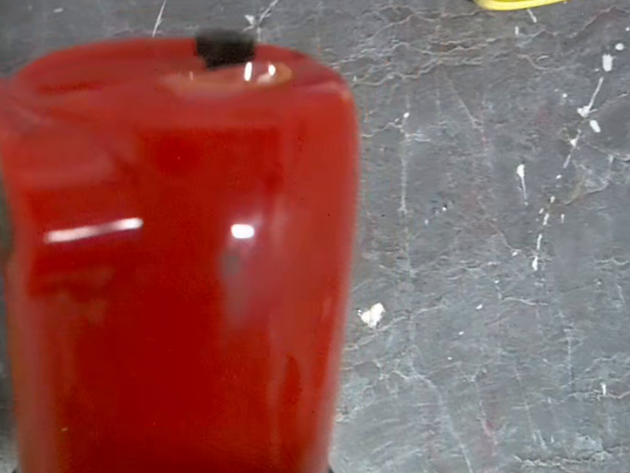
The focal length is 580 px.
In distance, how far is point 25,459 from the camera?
0.202 feet

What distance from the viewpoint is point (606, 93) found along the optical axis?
218 millimetres

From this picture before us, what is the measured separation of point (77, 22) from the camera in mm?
139

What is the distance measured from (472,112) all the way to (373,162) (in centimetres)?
3.8

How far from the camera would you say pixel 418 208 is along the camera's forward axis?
188 millimetres

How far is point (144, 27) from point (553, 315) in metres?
0.15

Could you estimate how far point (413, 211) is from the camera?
187 mm

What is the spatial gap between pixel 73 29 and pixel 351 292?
0.10m

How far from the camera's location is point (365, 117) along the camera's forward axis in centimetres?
17.8

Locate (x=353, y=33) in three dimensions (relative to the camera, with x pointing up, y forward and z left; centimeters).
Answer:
(5.7, 17.6, -1.0)

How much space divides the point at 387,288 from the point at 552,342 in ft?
0.20

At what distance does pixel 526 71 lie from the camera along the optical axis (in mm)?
204

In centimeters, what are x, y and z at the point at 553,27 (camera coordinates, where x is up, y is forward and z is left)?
(6.5, 20.8, -7.4)

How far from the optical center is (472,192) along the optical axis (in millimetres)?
196

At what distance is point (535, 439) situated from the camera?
20.9 cm

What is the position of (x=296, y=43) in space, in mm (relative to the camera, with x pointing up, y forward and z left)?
(52, 167, 6)
